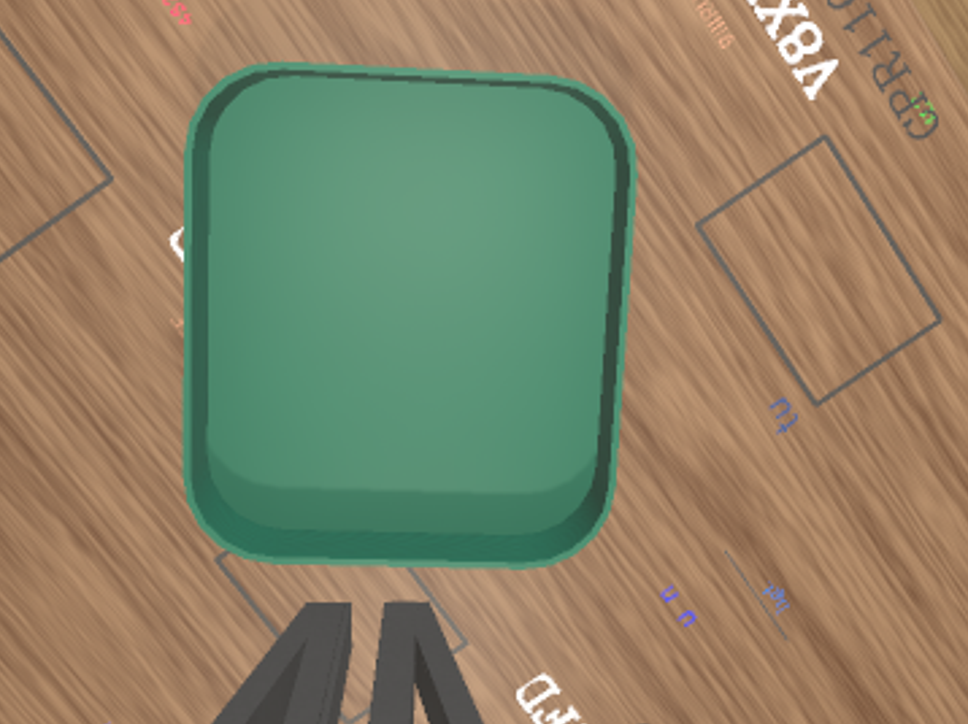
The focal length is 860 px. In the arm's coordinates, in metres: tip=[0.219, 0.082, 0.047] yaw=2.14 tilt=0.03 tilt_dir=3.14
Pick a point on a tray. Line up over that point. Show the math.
Tray: at (404, 314)
Spot straight below the gripper: (402, 365)
Offset right in the image ≈ 0.000 m
Offset up in the image ≈ 0.015 m
Image right, in the arm's axes = (cos(yaw), sin(yaw)) = (cos(2.14), sin(2.14)) = (-0.539, 0.842)
Image up, in the arm's axes = (-sin(yaw), cos(yaw)) = (-0.842, -0.539)
Move = offset right × image right + offset up × image up = 0.000 × (-0.539, 0.842) + 0.015 × (-0.842, -0.539) = (-0.013, -0.008) m
Goal = tip + move = (0.219, 0.082) + (-0.013, -0.008) = (0.206, 0.074) m
Length of the move = √((-0.013)² + (-0.008)²) = 0.015 m
Lined up to begin with (within 0.02 m)? 0.015 < 0.02, so yes
